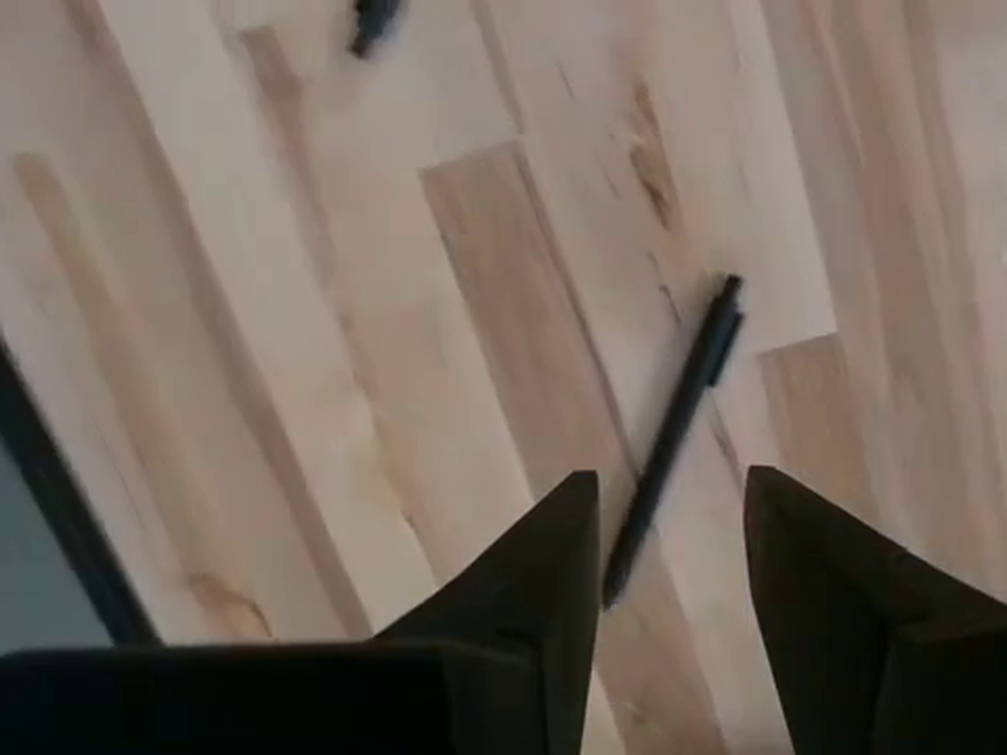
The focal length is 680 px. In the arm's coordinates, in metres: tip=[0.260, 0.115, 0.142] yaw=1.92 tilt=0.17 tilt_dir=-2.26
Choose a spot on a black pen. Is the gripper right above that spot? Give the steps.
Black pen: pixel (720, 328)
Where the gripper would land: (666, 341)
Offset right in the picture ~ 0.020 m
Offset up in the picture ~ 0.005 m
Picture right, in the arm's axes = (cos(yaw), sin(yaw)) = (cos(1.92), sin(1.92)) = (-0.342, 0.940)
Picture up, in the arm's axes = (-sin(yaw), cos(yaw)) = (-0.940, -0.342)
Move = offset right * picture right + offset up * picture up = 0.020 * (-0.342, 0.940) + 0.005 * (-0.940, -0.342) = (-0.012, 0.017) m
Goal = tip + move = (0.260, 0.115) + (-0.012, 0.017) = (0.248, 0.132) m
Distance to move = sqrt((-0.012)**2 + 0.017**2) = 0.021 m
Lined up (within 0.02 m)? 0.021 >= 0.02, so no
